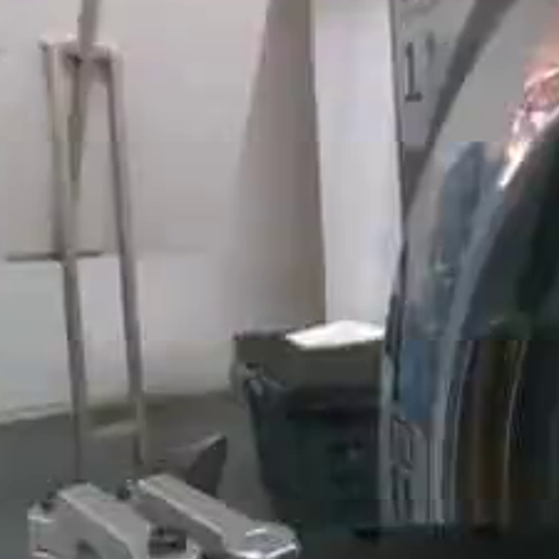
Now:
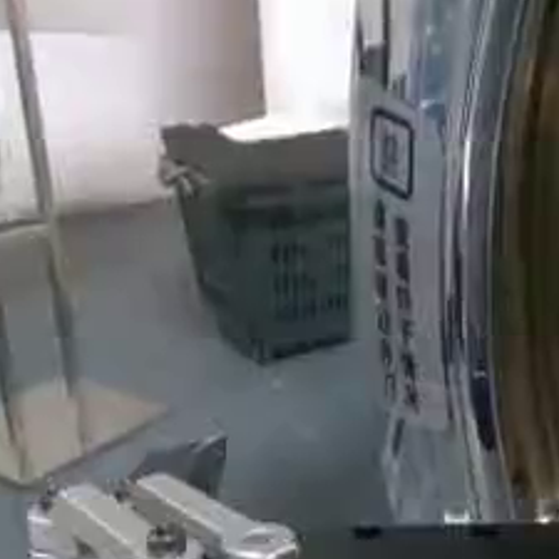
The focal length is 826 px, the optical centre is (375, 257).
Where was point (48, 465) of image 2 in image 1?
out of view
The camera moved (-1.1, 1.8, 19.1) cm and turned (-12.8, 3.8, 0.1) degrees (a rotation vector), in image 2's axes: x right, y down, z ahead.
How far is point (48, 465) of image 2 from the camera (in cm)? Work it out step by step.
Same point in image 1: out of view, so can't triangulate
Depth ≈ 132.4 cm
